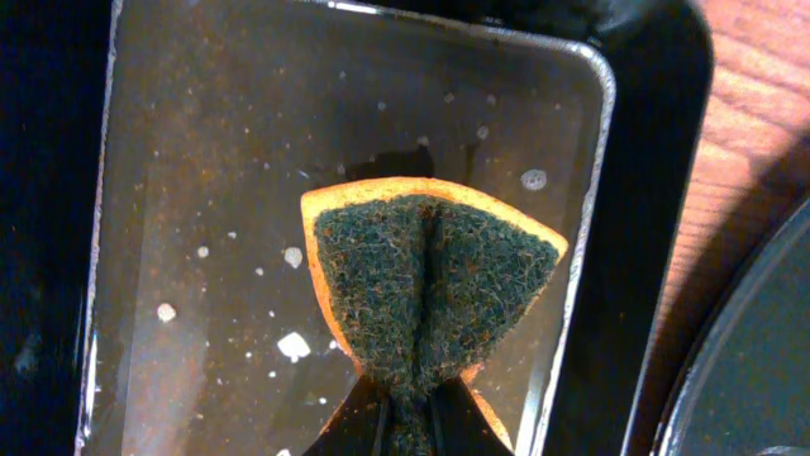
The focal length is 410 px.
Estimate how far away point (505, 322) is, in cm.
8.0
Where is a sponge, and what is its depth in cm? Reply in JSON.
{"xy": [434, 260], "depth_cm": 8.4}
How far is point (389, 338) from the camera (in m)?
0.077
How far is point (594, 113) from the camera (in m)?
0.146
